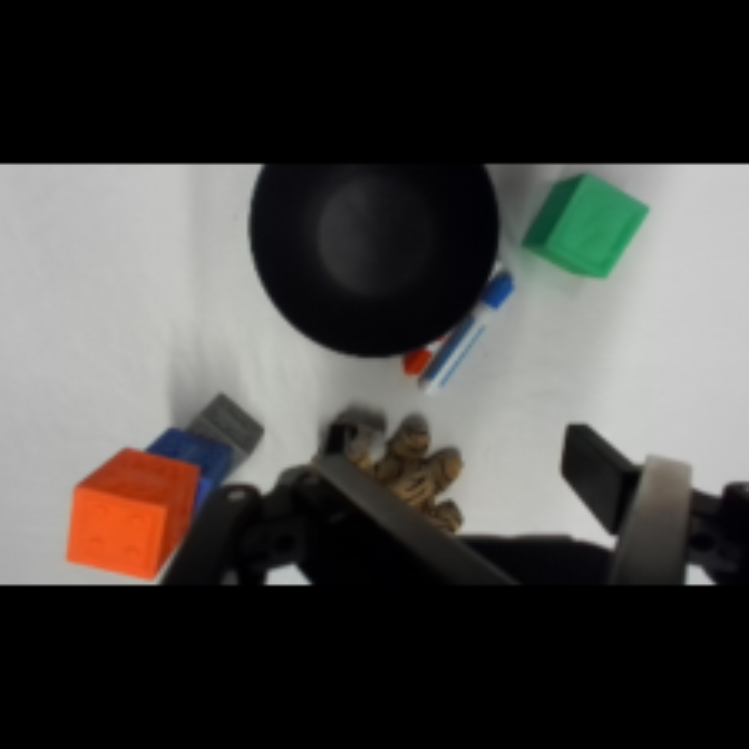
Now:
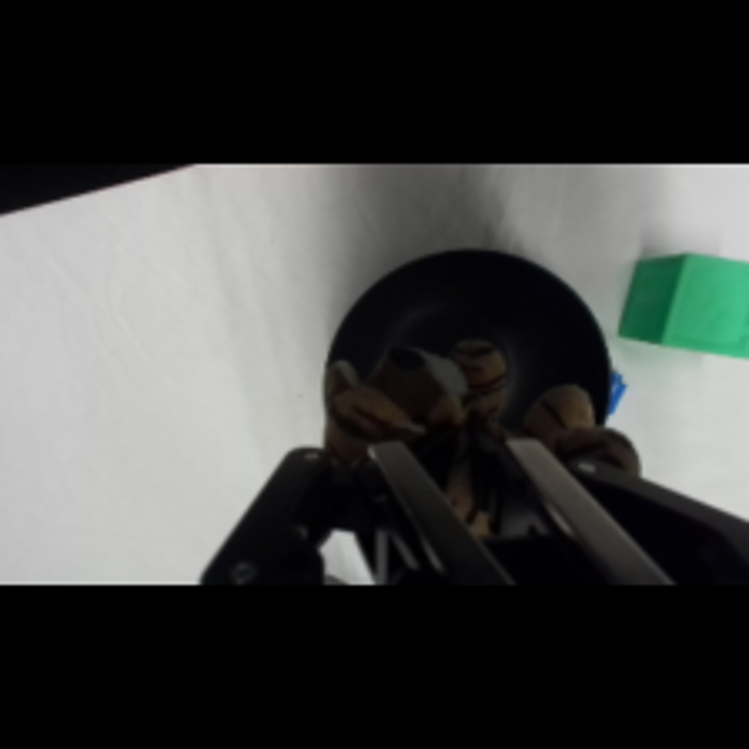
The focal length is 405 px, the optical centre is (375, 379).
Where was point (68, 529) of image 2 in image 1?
out of view
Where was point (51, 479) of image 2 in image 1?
out of view
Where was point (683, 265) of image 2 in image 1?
[580, 183]
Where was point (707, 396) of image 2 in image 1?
[575, 319]
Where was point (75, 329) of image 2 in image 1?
out of view
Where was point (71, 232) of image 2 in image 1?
out of view
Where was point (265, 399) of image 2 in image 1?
[200, 214]
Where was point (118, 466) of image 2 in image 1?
[39, 240]
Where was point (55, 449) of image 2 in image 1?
out of view
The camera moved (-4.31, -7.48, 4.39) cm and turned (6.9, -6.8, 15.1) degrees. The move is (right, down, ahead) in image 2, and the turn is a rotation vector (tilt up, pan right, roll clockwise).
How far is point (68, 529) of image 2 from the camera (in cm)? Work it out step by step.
In image 1: out of view, so can't triangulate
Depth ≈ 35.2 cm
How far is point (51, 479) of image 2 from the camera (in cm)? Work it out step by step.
In image 1: out of view, so can't triangulate
Depth ≈ 34.4 cm
